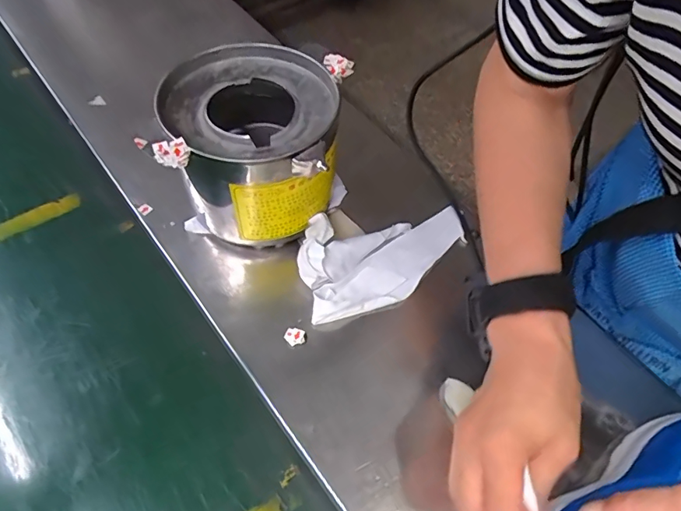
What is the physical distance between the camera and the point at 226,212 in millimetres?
451

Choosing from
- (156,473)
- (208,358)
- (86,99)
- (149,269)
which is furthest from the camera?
(86,99)

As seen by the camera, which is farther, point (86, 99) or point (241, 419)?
point (86, 99)

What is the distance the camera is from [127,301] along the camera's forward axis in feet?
1.381

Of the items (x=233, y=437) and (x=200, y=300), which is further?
(x=200, y=300)

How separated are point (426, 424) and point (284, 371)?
0.477 ft

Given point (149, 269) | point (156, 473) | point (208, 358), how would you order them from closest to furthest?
point (156, 473) < point (208, 358) < point (149, 269)

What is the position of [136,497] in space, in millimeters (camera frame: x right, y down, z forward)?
(-146, 173, 338)

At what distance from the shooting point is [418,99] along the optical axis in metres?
1.557

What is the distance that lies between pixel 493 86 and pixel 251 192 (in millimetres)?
190

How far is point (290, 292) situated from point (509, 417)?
22.1 cm

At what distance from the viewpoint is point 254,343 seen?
380mm

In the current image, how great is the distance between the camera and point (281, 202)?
1.233 feet

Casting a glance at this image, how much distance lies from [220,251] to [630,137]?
1.233ft

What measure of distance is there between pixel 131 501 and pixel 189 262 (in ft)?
0.627

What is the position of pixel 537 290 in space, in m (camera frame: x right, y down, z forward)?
(0.125, 0.022, 0.298)

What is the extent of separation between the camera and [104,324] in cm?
40.6

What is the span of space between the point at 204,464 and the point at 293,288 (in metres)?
0.157

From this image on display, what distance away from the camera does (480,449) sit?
0.865 feet

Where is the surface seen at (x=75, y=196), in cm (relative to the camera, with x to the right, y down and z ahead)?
(-26.8, -5.9, 47.6)

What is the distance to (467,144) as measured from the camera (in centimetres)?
149.0

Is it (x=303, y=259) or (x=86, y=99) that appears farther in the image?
(x=86, y=99)

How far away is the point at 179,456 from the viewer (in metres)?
0.354
